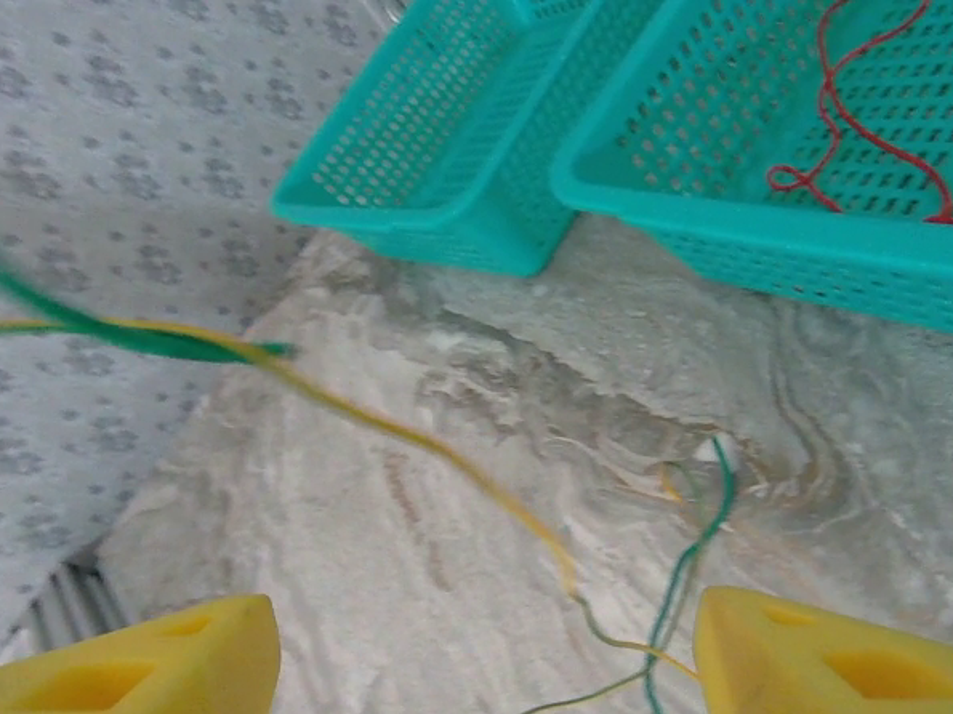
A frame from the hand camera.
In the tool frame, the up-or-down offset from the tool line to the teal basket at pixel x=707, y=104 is 7 cm up.
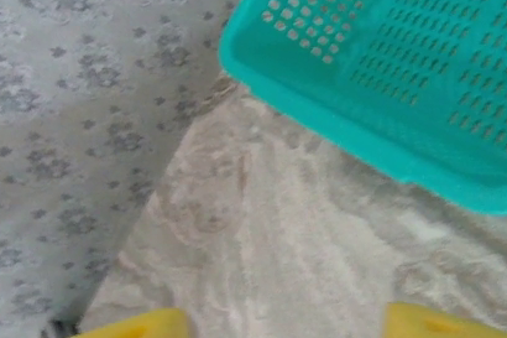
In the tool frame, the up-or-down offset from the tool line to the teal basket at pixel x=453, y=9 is 1 cm up.
